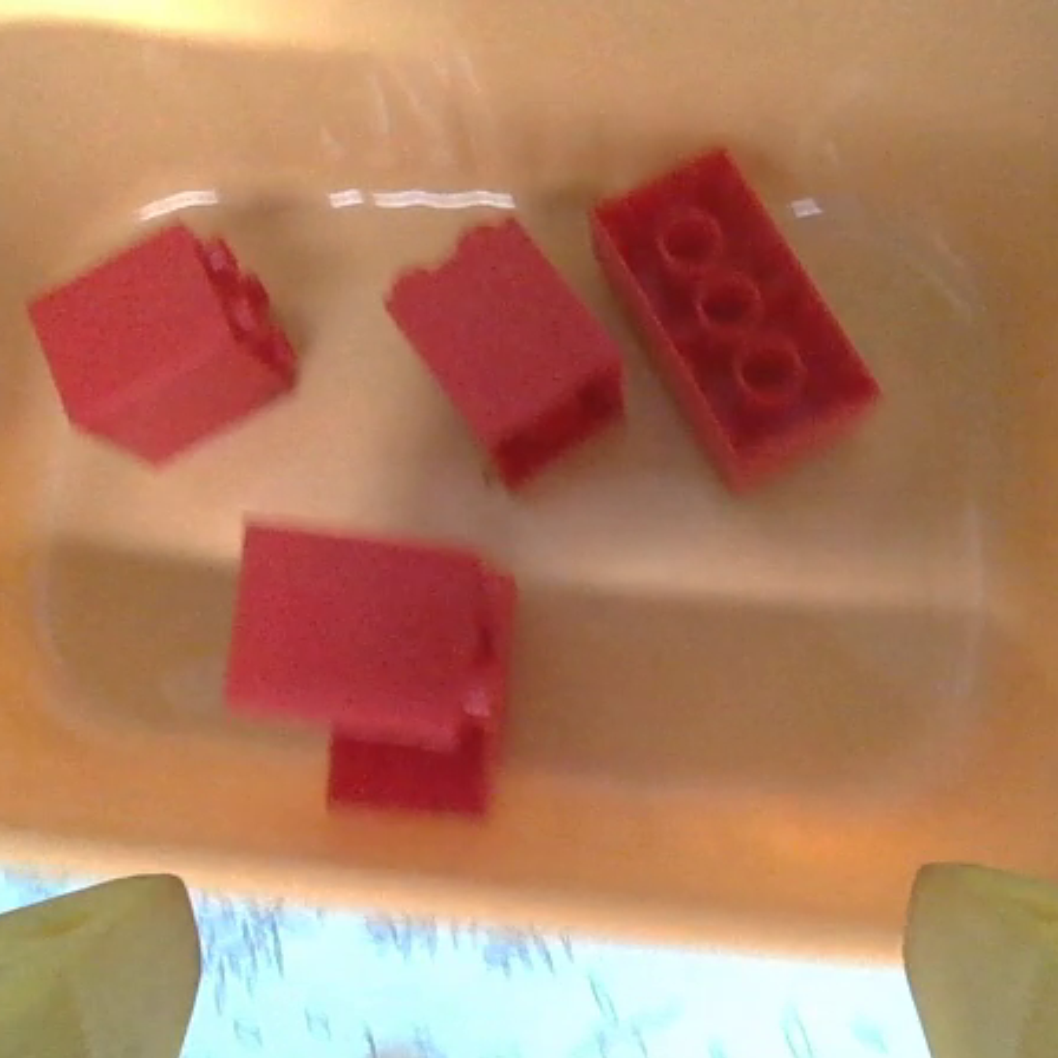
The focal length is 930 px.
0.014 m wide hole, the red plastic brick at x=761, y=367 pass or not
Nope.
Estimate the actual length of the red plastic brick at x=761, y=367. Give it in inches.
About 2.5 in.
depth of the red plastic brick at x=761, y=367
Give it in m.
About 0.184 m.
